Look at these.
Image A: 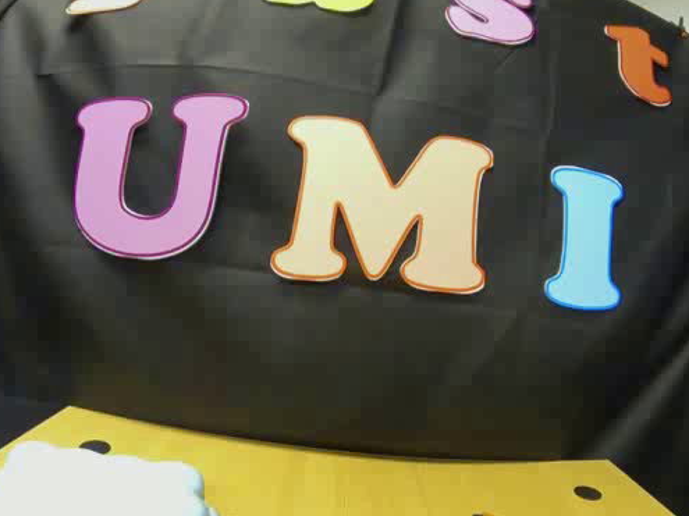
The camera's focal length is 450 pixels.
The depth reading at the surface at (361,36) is 0.709 m.
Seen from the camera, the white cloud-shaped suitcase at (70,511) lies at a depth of 0.243 m.
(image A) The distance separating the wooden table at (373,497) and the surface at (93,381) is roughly 0.551 m.
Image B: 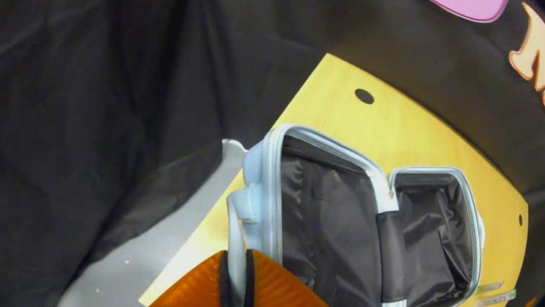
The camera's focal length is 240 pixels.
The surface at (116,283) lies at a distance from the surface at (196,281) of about 0.977 m.
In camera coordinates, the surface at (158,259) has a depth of 0.763 m.
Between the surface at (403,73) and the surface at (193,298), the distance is 0.555 m.
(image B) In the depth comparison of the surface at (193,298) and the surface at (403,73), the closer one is the surface at (193,298).
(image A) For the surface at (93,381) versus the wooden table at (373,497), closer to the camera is the wooden table at (373,497).
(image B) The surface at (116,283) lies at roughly 0.658 m from the camera.
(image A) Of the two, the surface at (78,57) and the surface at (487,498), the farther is the surface at (78,57).
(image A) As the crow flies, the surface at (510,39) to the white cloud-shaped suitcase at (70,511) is 1.006 m.
